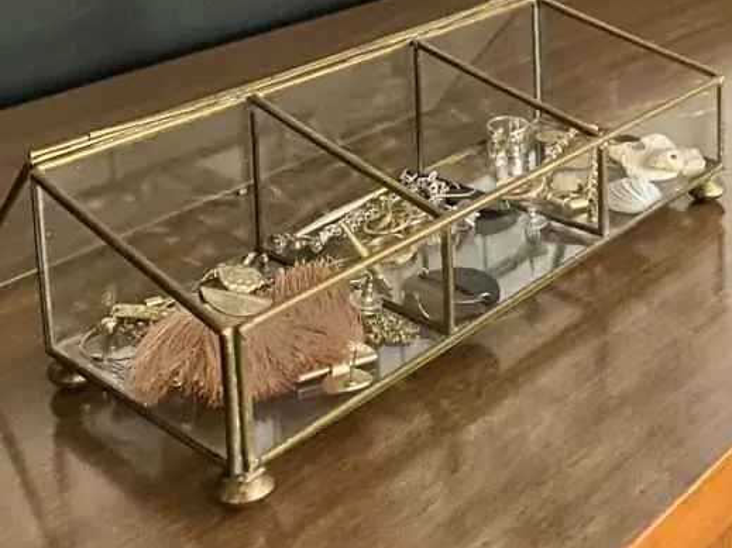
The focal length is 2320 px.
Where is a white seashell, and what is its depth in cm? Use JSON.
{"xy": [657, 159], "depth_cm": 90.7}
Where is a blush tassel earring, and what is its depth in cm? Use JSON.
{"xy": [263, 347], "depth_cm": 75.0}
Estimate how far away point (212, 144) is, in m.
0.855
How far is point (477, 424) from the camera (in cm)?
75.5
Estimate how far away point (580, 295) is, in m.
0.838
